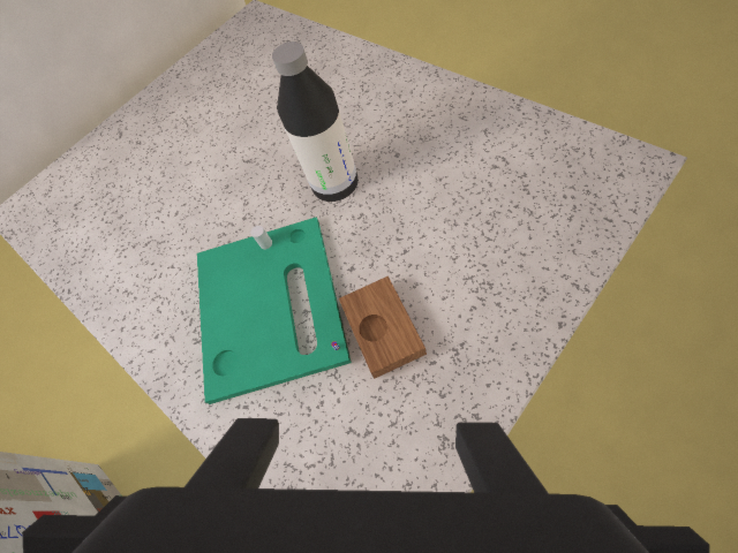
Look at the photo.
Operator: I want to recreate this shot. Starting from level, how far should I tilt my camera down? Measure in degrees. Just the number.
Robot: 61
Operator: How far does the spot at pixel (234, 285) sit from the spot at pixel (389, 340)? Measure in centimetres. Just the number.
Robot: 19.2
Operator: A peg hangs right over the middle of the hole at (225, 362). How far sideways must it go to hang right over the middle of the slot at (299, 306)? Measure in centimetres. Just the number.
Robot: 9.5
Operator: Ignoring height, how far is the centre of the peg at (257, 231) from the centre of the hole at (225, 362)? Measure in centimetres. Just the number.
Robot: 14.4
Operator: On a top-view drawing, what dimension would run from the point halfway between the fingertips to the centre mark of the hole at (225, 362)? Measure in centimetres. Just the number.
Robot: 22.5
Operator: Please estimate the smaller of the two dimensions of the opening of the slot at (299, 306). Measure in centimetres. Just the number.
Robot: 2.2
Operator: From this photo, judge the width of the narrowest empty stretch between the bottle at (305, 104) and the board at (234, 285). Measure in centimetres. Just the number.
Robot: 3.0
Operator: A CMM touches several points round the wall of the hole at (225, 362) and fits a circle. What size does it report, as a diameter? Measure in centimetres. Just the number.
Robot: 2.7
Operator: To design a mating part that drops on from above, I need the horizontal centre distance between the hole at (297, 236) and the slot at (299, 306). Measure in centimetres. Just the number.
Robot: 9.1
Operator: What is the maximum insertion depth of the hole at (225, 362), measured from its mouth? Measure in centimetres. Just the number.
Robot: 0.5
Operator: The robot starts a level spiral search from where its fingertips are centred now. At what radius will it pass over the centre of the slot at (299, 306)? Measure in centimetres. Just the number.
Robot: 20.9
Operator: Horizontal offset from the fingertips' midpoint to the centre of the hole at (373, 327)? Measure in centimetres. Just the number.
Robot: 14.3
